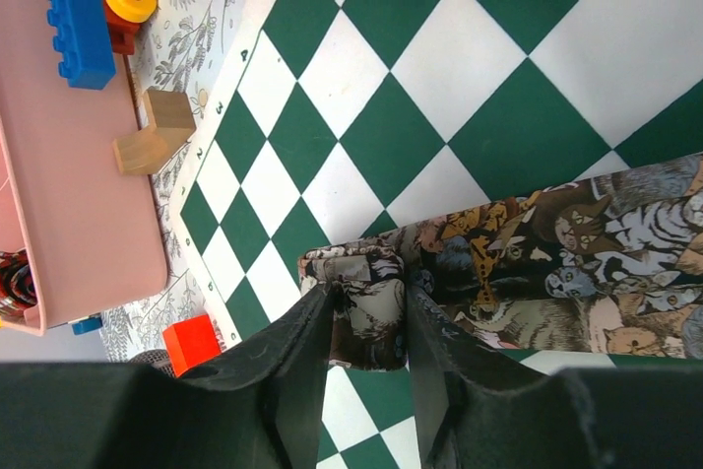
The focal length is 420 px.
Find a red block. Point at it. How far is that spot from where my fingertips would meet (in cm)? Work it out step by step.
Where the fingertips would meet: pixel (367, 294), depth ~ 14.9 cm
Red block: pixel (192, 347), depth ~ 27.9 cm
Forward = object depth - fingertip depth = 27.9 - 14.9 = 13.0 cm
Right of the fingertips ~ -11.7 cm
Down from the fingertips ~ 5.2 cm
Straight-line distance = sqrt(forward**2 + right**2 + down**2) = sqrt(13.0**2 + (-11.7)**2 + 5.2**2) = 18.2 cm
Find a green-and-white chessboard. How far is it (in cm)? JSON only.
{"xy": [401, 110], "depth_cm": 15.8}
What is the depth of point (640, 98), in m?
0.11
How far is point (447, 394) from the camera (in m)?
0.06
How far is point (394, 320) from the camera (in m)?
0.13
